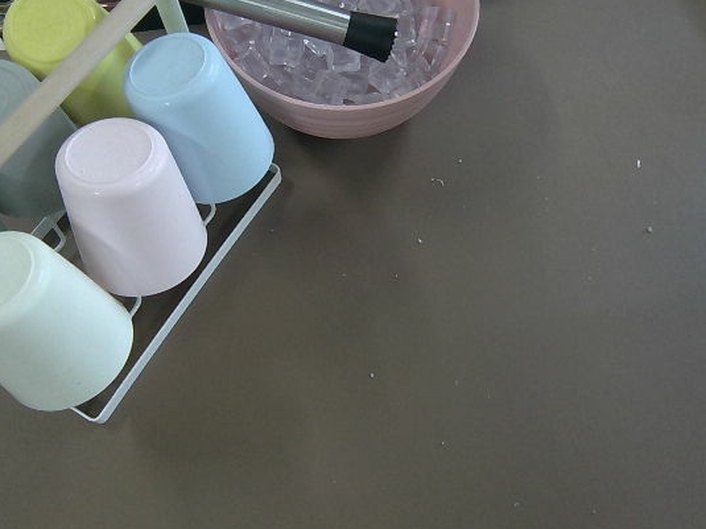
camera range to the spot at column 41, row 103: 0.313 m
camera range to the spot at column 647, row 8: 0.566 m
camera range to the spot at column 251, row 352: 0.440 m
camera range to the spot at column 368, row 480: 0.411 m
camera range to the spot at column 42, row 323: 0.291 m
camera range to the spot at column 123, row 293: 0.358 m
